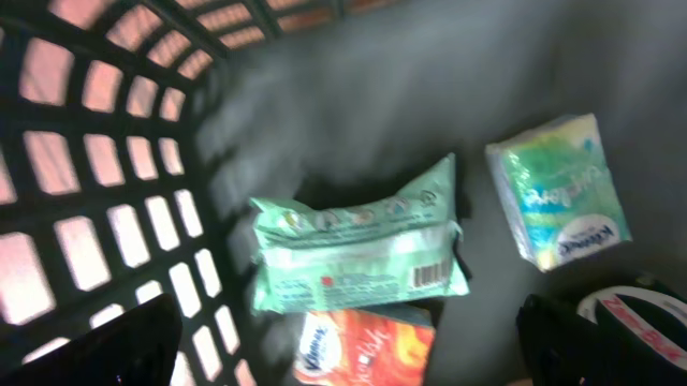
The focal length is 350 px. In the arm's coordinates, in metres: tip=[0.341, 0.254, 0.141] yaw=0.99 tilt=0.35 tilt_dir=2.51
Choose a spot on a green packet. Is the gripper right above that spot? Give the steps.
Green packet: pixel (356, 256)
Where the gripper would land: (340, 241)
Gap right in the picture ≈ 0.009 m
Gap up in the picture ≈ -0.008 m
Picture right, in the arm's axes = (cos(yaw), sin(yaw)) = (cos(0.99), sin(0.99)) = (0.549, 0.836)
Picture up, in the arm's axes = (-sin(yaw), cos(yaw)) = (-0.836, 0.549)
Move = gap right × picture right + gap up × picture up = 0.009 × (0.549, 0.836) + (-0.008) × (-0.836, 0.549) = (0.012, 0.003) m
New position = tip + move = (0.341, 0.254) + (0.012, 0.003) = (0.353, 0.257) m
Distance to move = √(0.012² + 0.003²) = 0.012 m
Lined up (within 0.02 m)? 0.012 < 0.02, so yes
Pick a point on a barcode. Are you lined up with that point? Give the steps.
Barcode: pixel (433, 273)
Where the gripper would land: (340, 241)
Gap right in the picture ≈ 0.051 m
Gap up in the picture ≈ -0.019 m
Picture right, in the arm's axes = (cos(yaw), sin(yaw)) = (cos(0.99), sin(0.99)) = (0.549, 0.836)
Picture up, in the arm's axes = (-sin(yaw), cos(yaw)) = (-0.836, 0.549)
Move = gap right × picture right + gap up × picture up = 0.051 × (0.549, 0.836) + (-0.019) × (-0.836, 0.549) = (0.044, 0.032) m
New position = tip + move = (0.341, 0.254) + (0.044, 0.032) = (0.385, 0.286) m
Distance to move = √(0.044² + 0.032²) = 0.054 m
Lined up (within 0.02 m)? 0.054 ≥ 0.02, so no
